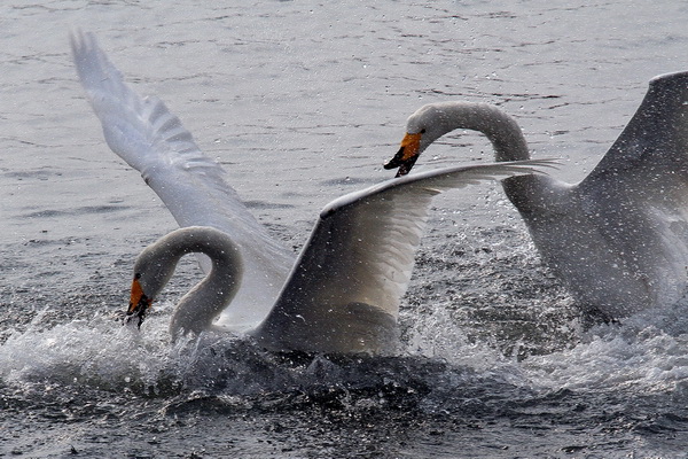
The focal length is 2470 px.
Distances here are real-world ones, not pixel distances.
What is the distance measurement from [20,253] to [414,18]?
1312 cm

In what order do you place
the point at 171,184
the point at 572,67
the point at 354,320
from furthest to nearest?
1. the point at 572,67
2. the point at 171,184
3. the point at 354,320

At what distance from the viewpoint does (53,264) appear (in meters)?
15.7

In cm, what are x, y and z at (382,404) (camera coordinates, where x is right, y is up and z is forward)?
(17, -79, 1115)

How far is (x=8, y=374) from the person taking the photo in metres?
11.9

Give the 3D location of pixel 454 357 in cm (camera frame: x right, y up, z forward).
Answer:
(54, -62, 1203)

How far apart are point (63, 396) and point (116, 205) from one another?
7.10m

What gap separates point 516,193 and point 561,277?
20.5 inches

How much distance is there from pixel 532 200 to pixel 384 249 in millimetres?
2171

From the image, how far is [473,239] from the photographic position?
53.5 feet

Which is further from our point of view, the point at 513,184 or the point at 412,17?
the point at 412,17

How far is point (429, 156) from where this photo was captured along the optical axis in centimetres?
2019

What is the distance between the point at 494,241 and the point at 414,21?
496 inches

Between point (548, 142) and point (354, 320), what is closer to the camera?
point (354, 320)

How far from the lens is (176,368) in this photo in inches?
466

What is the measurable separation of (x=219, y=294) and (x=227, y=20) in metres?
17.6

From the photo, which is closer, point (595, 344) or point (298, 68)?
point (595, 344)

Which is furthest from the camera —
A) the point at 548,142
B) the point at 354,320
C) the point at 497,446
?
the point at 548,142

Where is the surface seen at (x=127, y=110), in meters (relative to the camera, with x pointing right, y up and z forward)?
(-1.38, 0.76, 15.71)

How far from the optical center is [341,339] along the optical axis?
39.0 feet

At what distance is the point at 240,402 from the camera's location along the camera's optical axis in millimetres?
11219

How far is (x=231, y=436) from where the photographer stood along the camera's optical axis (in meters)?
10.4

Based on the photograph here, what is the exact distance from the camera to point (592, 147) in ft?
65.9
